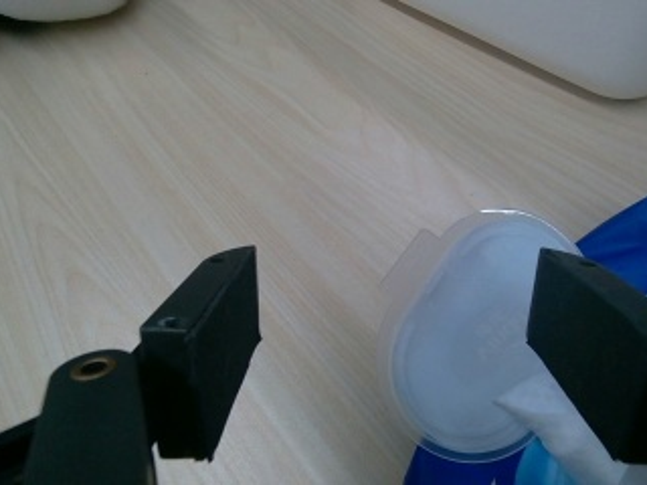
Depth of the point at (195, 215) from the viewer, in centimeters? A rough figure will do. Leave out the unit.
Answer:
24
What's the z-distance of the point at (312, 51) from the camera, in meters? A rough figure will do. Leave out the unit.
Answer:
0.30
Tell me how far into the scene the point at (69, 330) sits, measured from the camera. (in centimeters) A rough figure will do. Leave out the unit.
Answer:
22
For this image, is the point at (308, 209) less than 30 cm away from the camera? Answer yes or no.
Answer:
yes
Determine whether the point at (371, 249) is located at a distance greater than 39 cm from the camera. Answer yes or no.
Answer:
no
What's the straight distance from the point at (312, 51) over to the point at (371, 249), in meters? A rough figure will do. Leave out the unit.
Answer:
0.16
